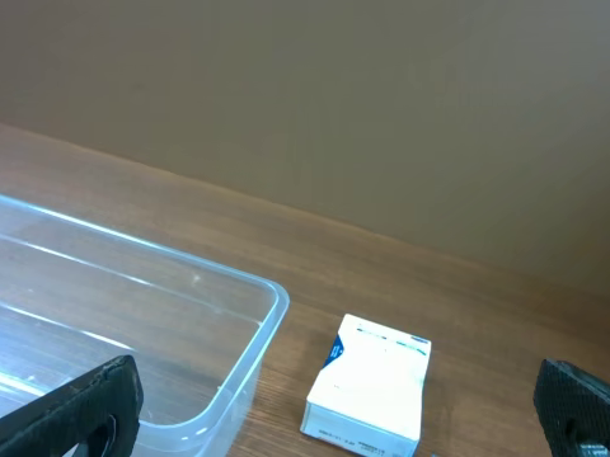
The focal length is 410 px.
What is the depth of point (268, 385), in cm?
32.6
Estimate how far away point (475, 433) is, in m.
0.33
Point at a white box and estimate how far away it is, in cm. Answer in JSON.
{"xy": [370, 389], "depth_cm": 29.6}
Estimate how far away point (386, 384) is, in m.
0.30
